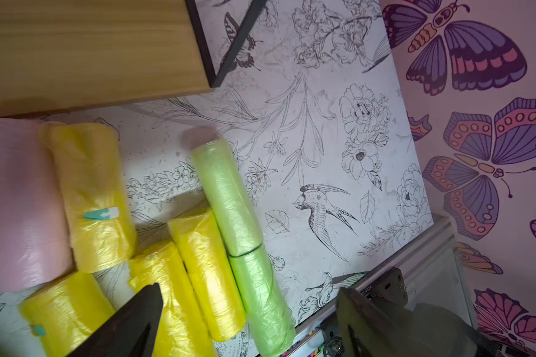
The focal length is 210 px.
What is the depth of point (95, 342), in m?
0.061
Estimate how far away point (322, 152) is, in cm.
36.3
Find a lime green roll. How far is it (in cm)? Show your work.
Position in the image: (216, 168)
Opposite edges: (207, 143), (248, 252)
Size in the image = sqrt((248 - 207)**2 + (252 - 143)**2) = 116 px
Physical size ~ 13.2 cm
Distance = focal length * physical size / size in the image = 210 * 13.2 / 116 = 23.9 cm
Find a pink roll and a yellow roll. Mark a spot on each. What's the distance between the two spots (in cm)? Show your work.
Pink roll: at (13, 162), depth ~ 17.8 cm
Yellow roll: at (195, 231), depth ~ 23.2 cm
Offset in the image plane ~ 15.8 cm
Depth offset = 23.2 - 17.8 = 5.4 cm
Total distance = sqrt(offset in the image plane**2 + depth offset**2) = sqrt(15.8**2 + 5.4**2) = 16.7 cm
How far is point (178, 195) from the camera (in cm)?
27.0
